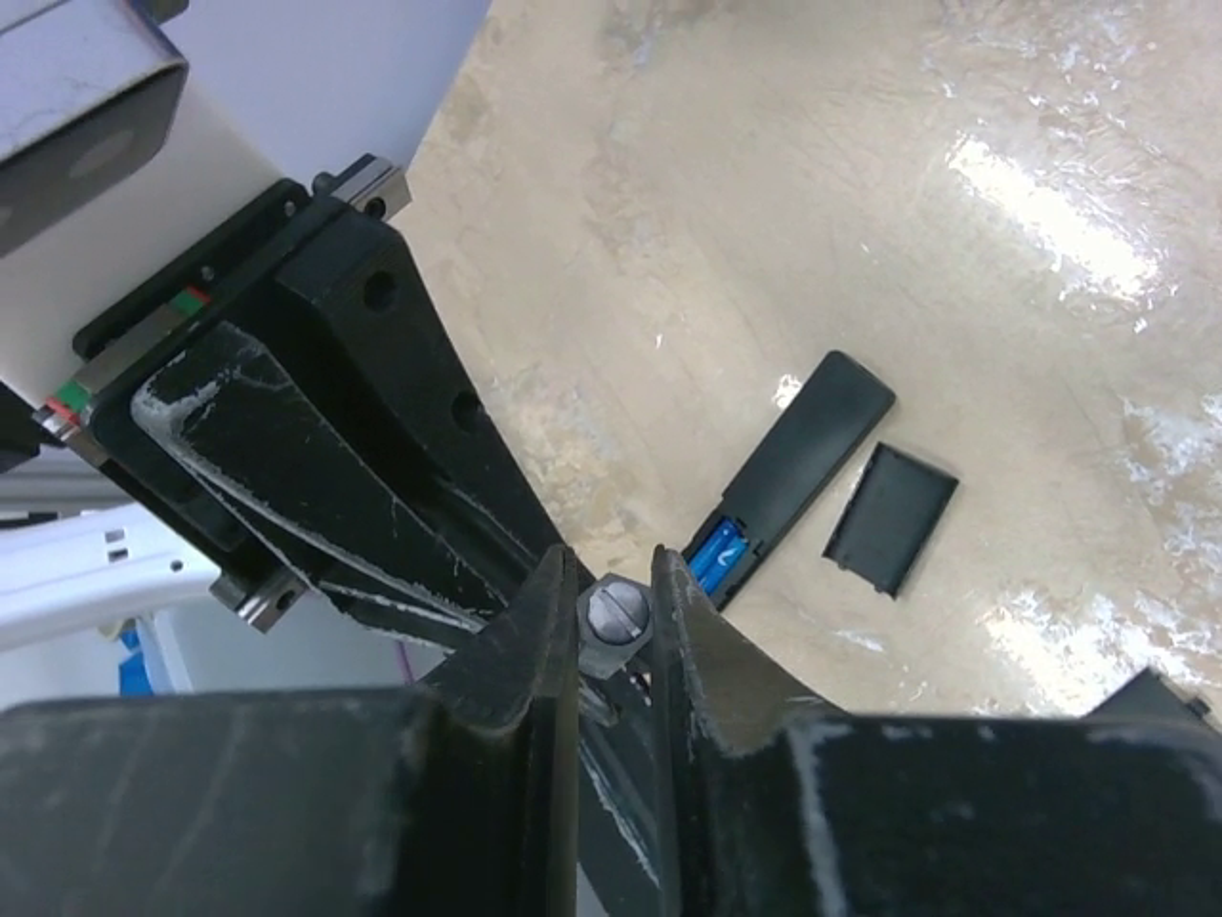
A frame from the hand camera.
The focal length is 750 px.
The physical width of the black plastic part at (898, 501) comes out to 1.5 inches.
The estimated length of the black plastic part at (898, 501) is 2.3 inches.
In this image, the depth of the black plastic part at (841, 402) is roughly 13.7 inches.
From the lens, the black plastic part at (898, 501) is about 13.3 inches away.
